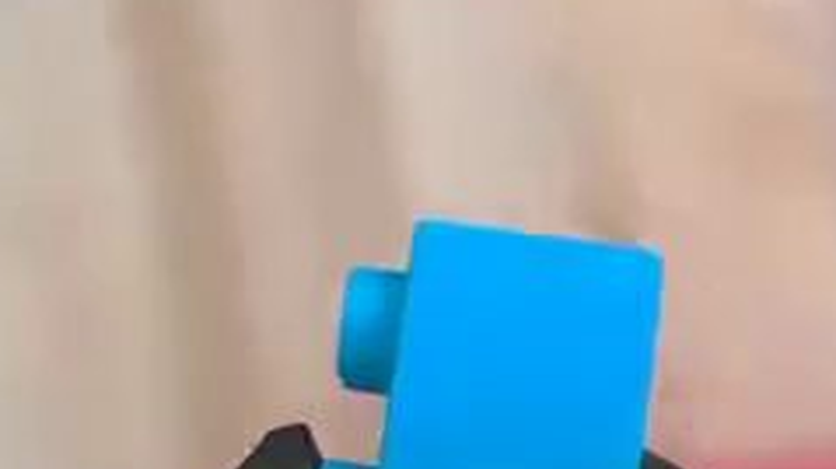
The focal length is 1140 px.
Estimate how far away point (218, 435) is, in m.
0.28
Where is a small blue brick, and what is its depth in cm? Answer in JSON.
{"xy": [505, 446], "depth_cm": 9.1}
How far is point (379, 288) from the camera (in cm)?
9.7
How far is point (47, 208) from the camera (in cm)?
31.9
